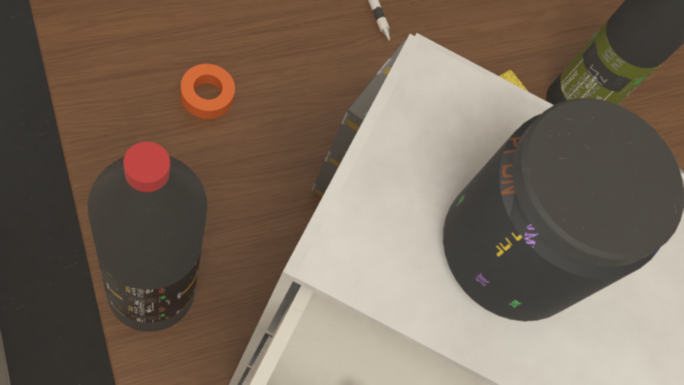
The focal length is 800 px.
- Am I right that the jar located at (563, 210) is closer to the camera than the surface at (575, 322), or not? Yes or no?
= yes
- distance camera the bottle located at (148, 236)
Report lengths in centimeters. Number only.
= 57.2
- How far away does the surface at (414, 383) sit from the point where this was shot (centimeters)? Number only.
= 55.8
